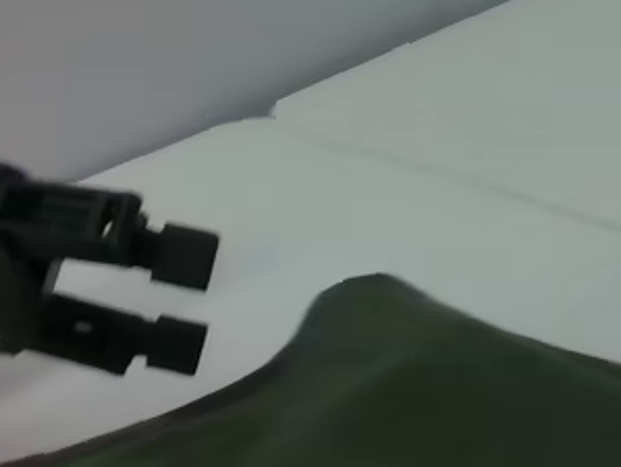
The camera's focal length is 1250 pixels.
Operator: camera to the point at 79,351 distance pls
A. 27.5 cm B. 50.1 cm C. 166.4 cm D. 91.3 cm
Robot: B
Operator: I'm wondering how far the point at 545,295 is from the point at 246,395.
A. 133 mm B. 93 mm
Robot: A
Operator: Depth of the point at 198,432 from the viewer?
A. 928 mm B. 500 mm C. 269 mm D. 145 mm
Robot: B
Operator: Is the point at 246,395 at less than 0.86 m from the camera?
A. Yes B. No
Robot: A
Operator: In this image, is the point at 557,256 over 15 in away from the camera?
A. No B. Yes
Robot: B
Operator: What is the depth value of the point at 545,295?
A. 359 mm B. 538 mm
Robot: B
